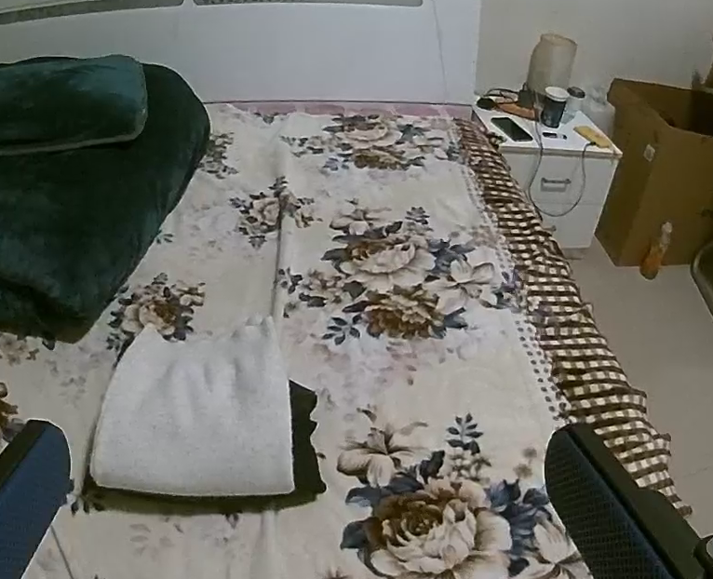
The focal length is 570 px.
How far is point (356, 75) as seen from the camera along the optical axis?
1804 mm

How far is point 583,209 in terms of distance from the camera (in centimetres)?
202.3

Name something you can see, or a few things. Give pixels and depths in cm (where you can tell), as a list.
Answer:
- cardboard box (665, 179)
- dark garment (306, 449)
- nightstand (558, 160): 187.6 cm

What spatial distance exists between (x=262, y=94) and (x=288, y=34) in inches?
8.27

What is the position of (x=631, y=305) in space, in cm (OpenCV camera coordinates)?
(97.1, 6.6, 186.1)

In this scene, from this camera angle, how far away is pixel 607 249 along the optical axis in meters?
2.14

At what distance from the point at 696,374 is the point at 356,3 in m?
1.62

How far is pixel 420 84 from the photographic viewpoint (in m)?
1.89

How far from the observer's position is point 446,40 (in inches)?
72.17

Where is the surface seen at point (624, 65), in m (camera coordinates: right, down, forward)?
(1.131, -0.904, 2.071)

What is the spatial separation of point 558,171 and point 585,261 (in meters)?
0.36

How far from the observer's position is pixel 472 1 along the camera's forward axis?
5.851 feet

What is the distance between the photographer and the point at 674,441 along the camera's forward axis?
1.40 metres

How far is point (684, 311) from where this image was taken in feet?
6.12

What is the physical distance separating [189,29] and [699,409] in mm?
1949
